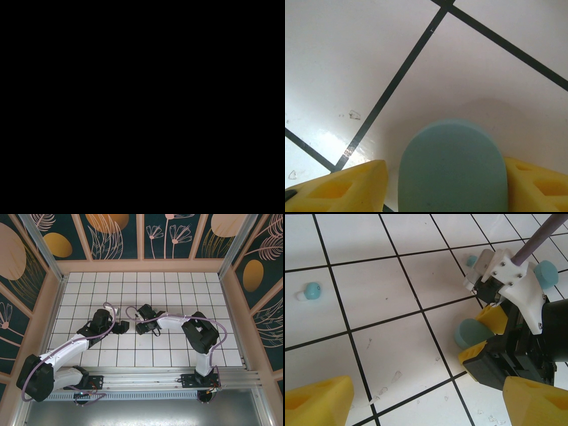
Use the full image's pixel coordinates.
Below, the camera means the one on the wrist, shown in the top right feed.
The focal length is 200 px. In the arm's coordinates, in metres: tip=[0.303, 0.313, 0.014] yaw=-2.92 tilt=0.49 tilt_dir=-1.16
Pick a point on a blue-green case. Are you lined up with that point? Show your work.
Blue-green case: pixel (452, 170)
Where the gripper would land: (441, 169)
Error right in the image ~ 0.006 m
Error up in the image ~ 0.007 m
Image right, in the arm's axes = (cos(yaw), sin(yaw)) = (cos(-2.92), sin(-2.92)) = (-0.976, -0.220)
Image up, in the arm's axes = (-sin(yaw), cos(yaw)) = (0.220, -0.976)
Move = error right * image right + error up * image up = 0.006 * (-0.976, -0.220) + 0.007 * (0.220, -0.976) = (-0.004, -0.008) m
Target = tip + move = (0.303, 0.313) + (-0.004, -0.008) = (0.299, 0.305) m
Distance to move = sqrt((-0.004)**2 + (-0.008)**2) = 0.009 m
Lined up (within 0.02 m)? 0.009 < 0.02, so yes
